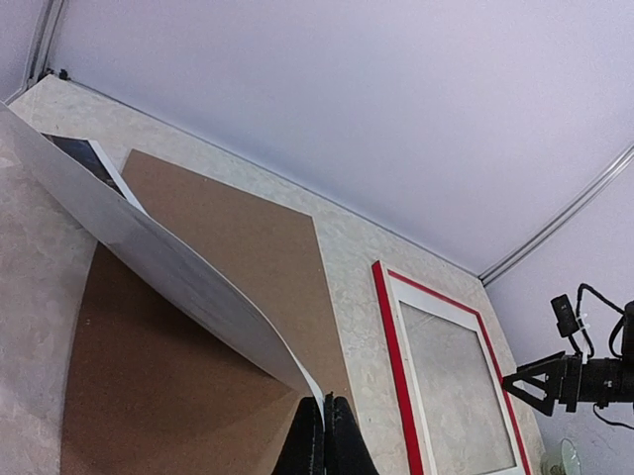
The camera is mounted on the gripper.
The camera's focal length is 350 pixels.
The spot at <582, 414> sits 58.6 centimeters from the camera.
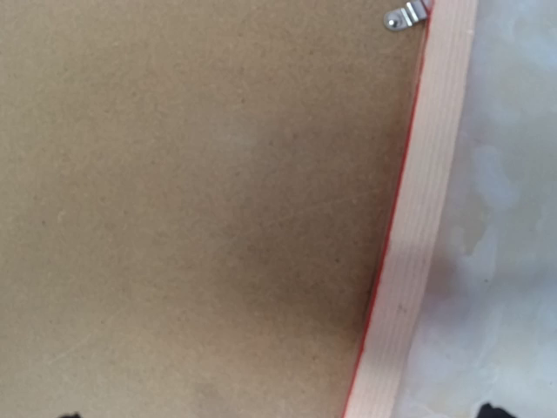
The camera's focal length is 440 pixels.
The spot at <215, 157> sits 15.8 centimeters from the camera.
